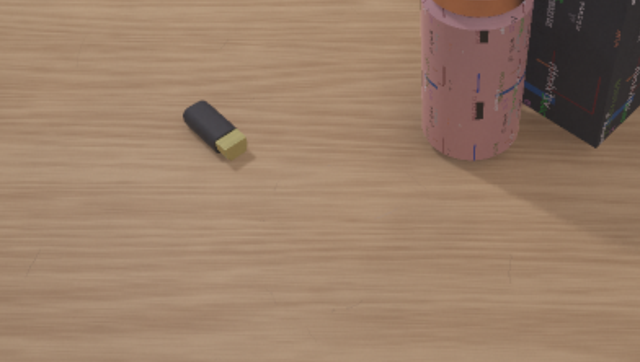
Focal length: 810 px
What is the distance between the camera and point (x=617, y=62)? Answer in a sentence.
In this image, the depth of point (x=617, y=62) is roughly 0.438 m.
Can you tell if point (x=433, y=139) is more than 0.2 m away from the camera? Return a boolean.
true
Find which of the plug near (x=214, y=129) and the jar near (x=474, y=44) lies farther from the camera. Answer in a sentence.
Out of the plug near (x=214, y=129) and the jar near (x=474, y=44), the one further from the camera is the plug.
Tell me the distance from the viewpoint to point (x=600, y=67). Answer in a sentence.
Point (x=600, y=67) is at a depth of 0.447 m.
